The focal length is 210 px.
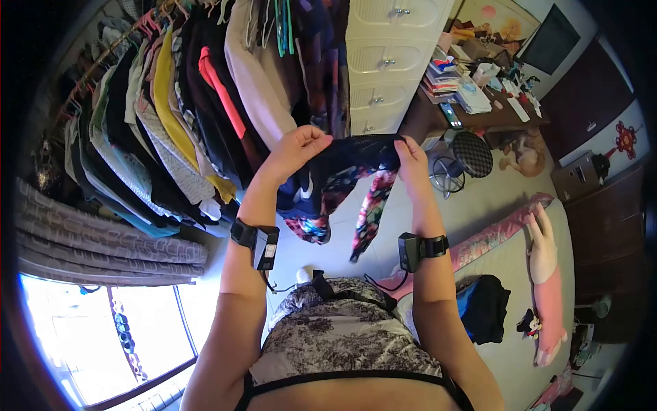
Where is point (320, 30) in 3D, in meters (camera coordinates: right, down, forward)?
(-0.038, -0.444, 0.380)

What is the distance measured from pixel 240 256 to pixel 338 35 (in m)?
0.578

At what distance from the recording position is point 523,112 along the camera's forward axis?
0.870 metres

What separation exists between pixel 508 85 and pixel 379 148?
1.504 metres

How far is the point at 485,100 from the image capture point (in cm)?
83.8

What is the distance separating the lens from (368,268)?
4.991 feet

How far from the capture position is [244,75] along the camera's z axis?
35.0 centimetres

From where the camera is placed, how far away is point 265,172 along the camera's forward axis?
1.038 feet

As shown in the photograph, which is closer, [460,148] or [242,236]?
[242,236]

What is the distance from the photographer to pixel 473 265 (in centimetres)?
82.9

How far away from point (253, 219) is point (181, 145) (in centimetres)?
36.4

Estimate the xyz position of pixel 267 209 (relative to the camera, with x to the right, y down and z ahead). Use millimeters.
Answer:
(-112, -2, 330)

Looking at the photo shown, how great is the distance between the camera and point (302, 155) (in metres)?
0.332

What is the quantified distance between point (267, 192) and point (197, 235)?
1298 millimetres

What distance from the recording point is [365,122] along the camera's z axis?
1.121m

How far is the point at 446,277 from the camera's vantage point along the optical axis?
33.7cm

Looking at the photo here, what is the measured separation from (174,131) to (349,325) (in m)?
0.577

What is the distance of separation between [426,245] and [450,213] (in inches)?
50.93

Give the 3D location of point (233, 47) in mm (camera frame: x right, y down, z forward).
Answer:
(-207, -328, 293)
